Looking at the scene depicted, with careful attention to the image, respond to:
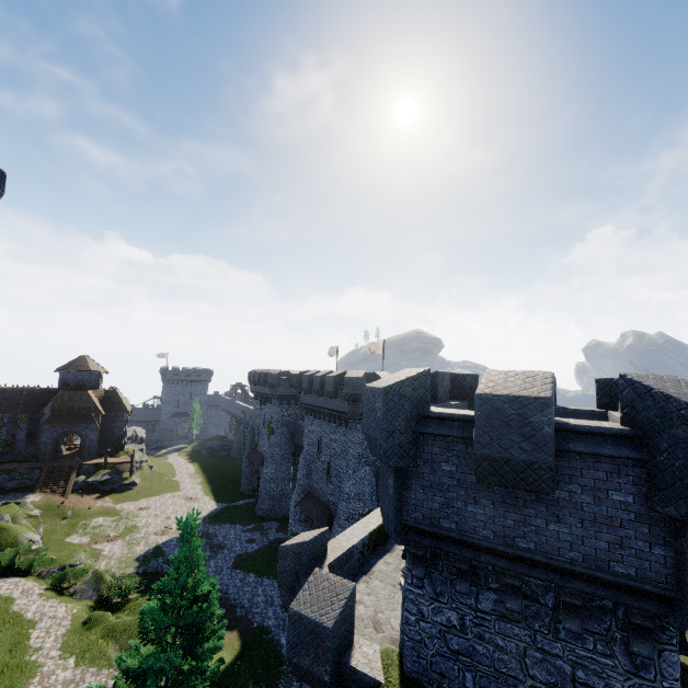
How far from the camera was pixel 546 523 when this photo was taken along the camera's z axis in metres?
6.65

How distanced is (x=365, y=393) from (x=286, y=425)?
3710 centimetres

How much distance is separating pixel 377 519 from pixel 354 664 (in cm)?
774

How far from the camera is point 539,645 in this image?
272 inches

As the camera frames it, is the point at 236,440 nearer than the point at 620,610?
No

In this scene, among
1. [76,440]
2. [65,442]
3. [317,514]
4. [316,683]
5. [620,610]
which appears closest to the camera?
[620,610]

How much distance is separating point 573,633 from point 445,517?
2936 millimetres

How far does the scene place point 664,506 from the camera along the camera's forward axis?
18.6ft

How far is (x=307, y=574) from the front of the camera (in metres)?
11.6

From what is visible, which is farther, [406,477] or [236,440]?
[236,440]

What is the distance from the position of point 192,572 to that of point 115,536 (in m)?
28.8

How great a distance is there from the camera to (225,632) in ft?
42.3

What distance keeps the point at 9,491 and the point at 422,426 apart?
5209 cm

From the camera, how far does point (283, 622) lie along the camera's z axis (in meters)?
24.0

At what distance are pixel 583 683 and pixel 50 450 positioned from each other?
57713 mm

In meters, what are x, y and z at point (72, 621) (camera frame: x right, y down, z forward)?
(-15.75, 16.23, 20.21)

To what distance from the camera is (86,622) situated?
1994cm

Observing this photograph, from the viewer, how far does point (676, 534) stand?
5.70 meters

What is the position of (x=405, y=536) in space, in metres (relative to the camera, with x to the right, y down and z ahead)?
(1.43, 4.49, 8.09)

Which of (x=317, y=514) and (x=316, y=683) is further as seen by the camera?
(x=317, y=514)

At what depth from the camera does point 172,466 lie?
5954 cm

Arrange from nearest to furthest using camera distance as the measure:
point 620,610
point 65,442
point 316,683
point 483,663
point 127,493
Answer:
point 620,610 < point 483,663 < point 316,683 < point 127,493 < point 65,442

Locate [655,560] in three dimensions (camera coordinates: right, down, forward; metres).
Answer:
(5.18, 3.62, 5.81)
